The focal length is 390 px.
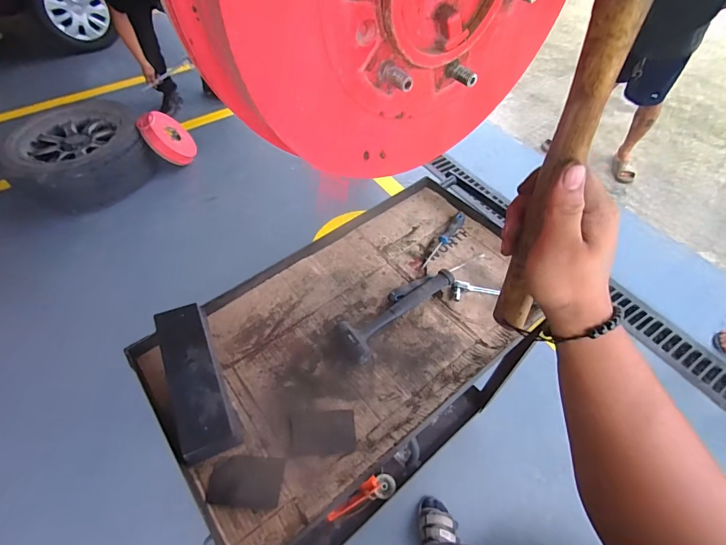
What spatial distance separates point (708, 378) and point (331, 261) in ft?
5.437

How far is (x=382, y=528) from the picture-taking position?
1280 mm

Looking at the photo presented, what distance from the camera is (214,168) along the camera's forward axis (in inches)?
91.25

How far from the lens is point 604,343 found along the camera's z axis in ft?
0.929

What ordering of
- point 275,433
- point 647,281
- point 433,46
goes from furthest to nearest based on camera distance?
point 647,281 → point 275,433 → point 433,46

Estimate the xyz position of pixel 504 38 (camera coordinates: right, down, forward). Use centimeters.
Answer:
(12.5, -20.7, 34.2)

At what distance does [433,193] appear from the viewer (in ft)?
3.367

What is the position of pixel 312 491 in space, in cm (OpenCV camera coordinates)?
(-7.9, 34.4, 60.7)

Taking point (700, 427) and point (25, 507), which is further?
point (25, 507)

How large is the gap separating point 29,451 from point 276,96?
2764 millimetres

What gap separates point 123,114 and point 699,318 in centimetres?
309.4

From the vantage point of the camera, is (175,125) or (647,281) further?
(175,125)

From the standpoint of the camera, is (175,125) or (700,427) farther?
(175,125)

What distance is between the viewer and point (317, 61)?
0.843 feet

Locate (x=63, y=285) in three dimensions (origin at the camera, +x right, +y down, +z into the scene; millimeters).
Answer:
(-1713, 77, 2207)

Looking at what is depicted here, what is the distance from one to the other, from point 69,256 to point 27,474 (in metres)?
1.191

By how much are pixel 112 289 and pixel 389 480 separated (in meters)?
2.017

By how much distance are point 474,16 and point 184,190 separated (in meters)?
2.325

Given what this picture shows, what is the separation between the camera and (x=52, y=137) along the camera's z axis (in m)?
2.190

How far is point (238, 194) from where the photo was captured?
237.5cm

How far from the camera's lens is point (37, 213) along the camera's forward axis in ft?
6.555

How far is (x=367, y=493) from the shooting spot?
48.46 inches

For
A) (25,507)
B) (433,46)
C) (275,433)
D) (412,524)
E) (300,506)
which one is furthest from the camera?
(25,507)
